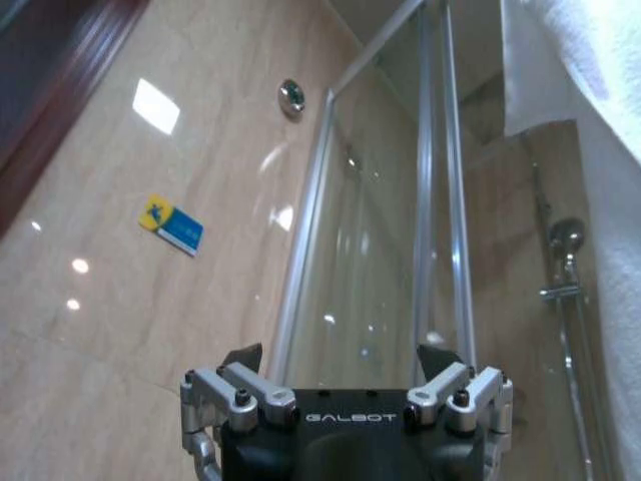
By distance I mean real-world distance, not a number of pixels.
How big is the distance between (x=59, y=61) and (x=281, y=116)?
0.52 m

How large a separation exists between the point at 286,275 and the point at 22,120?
0.57 metres

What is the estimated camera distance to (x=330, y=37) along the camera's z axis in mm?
1247

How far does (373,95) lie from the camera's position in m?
0.94

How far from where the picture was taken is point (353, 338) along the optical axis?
726 mm

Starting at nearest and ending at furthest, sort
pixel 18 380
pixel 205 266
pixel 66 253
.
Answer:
1. pixel 18 380
2. pixel 66 253
3. pixel 205 266

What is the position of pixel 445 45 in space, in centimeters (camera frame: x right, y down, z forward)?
(28.4, -34.9, 75.9)

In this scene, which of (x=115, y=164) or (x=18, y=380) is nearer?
(x=18, y=380)

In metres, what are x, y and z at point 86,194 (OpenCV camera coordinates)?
(-0.445, -0.069, 0.606)

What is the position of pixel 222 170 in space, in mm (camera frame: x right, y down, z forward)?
(-250, -137, 806)

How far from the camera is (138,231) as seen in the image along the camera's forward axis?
0.65m

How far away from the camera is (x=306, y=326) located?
0.77 m

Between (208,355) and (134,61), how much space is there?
51.6 cm

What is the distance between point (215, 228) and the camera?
758 mm

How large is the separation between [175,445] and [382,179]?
2.025ft

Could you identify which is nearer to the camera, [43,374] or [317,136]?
[43,374]

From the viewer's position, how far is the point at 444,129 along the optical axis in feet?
2.10

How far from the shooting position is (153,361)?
24.05 inches

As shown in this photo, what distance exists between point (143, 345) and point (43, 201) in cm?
25.1

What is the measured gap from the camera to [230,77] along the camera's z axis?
89.1 centimetres

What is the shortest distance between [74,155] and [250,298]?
40.5 centimetres

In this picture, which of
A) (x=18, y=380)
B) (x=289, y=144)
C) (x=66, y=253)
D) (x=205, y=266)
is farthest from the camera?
(x=289, y=144)

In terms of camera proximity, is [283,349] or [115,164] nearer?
[115,164]
